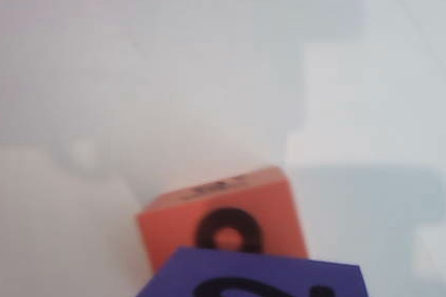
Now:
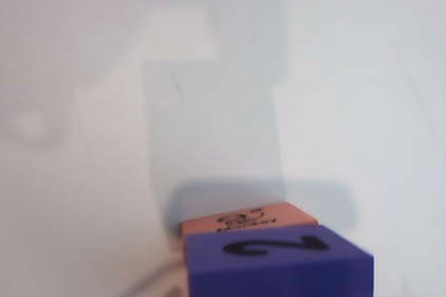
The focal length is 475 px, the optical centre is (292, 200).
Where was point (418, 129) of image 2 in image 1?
[421, 66]
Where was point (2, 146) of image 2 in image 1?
out of view
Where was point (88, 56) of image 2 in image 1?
[42, 23]
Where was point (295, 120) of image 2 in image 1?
[274, 71]
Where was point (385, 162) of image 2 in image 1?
[385, 109]
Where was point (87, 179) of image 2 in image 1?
[57, 154]
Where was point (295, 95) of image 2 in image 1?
[271, 42]
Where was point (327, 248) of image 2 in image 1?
moved
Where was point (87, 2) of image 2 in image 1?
out of view
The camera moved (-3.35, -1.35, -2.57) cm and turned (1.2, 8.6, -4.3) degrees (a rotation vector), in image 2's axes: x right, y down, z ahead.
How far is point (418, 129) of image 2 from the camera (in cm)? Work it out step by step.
Same point in image 1: (421, 66)
Lens distortion: small
Corrected for the turn = (421, 66) rotated by (-1.2, -8.6, 4.3) degrees = (355, 88)
Shift in x = 355 - 418 = -63 px
Pixels from centre = 355 - 292 = 63 px
Depth = (focal length × move right - pixels from centre × move ahead) / shift = (475 × (-3.35) - 63 × (-2.57)) / (-63) = (-1591.25 - (-161.91)) / (-63) = -1429.34 / (-63) = 22.7 cm
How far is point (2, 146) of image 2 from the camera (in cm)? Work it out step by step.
Same point in image 1: out of view, so can't triangulate
Depth ≈ 19.1 cm
